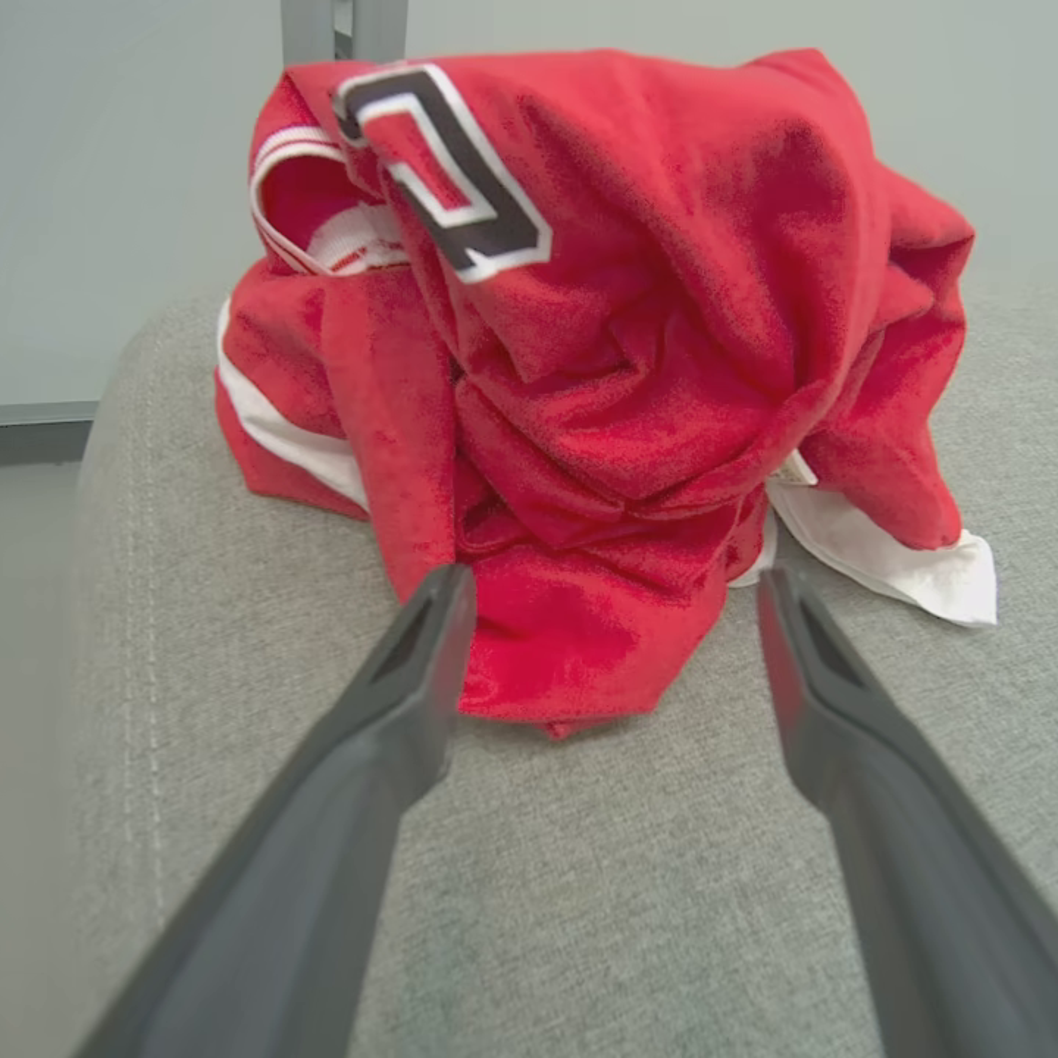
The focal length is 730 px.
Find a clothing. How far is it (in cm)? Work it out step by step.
Pixel: (597, 291)
Edge pixels: (595, 53), (595, 720)
Apparent span = 720 - 53 = 667 px
Real span ≈ 12.5 cm
Depth = focal length · real span / apparent span = 730 · 12.5 / 667 = 13.7 cm
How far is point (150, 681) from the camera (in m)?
0.195
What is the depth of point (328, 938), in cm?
6.5
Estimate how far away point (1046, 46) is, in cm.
66.4
